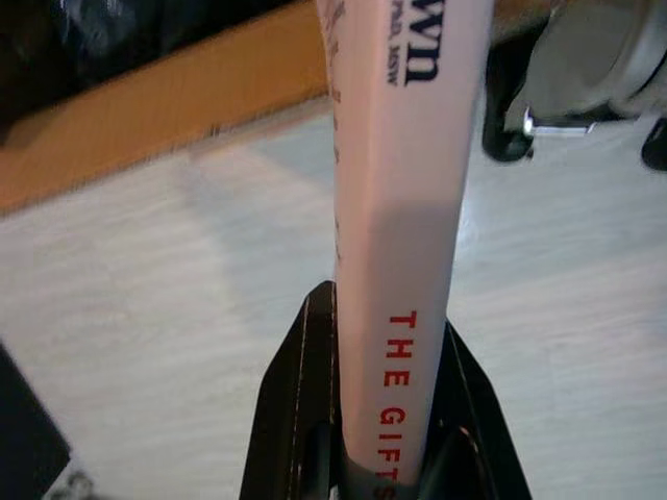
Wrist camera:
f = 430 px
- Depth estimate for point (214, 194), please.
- approx. 60.4 centimeters
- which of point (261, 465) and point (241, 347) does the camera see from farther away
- point (241, 347)
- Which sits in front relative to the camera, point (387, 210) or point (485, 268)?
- point (387, 210)
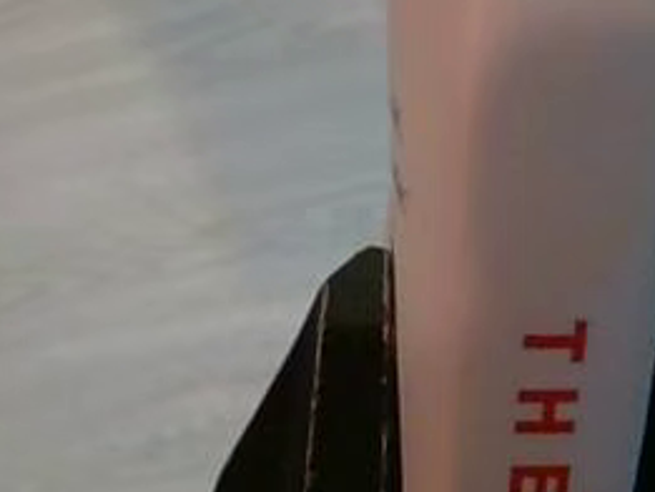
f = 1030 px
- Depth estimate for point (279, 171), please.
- approx. 66.4 centimeters
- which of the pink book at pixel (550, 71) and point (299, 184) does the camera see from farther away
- point (299, 184)
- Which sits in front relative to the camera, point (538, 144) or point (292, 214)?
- point (538, 144)
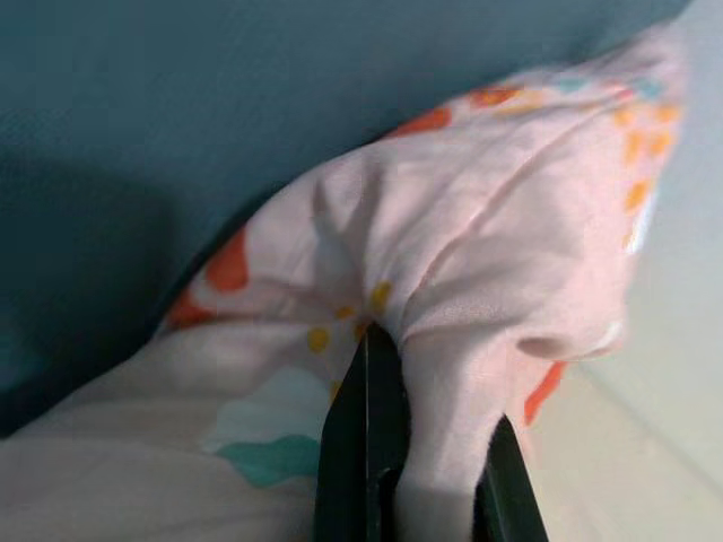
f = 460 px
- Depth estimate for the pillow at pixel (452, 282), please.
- approx. 8.7 centimeters
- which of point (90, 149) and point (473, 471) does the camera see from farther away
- point (90, 149)
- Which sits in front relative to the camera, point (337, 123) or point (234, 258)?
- point (234, 258)
